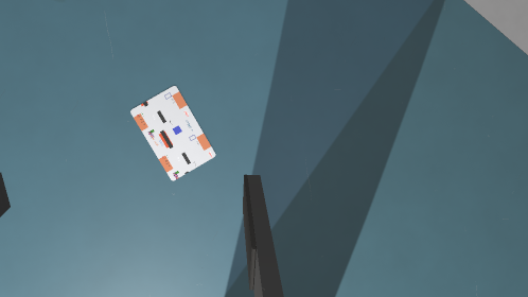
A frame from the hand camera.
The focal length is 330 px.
How far should you strafe to line up with the point at 504,82 in millimeters? Digits only. Positive means right.
357
gripper pushed 500 mm where it points... still short of the card?
no
What advance is still needed to bring the fingertips level with the point at 504,82 in millimeters? Digits only.
272
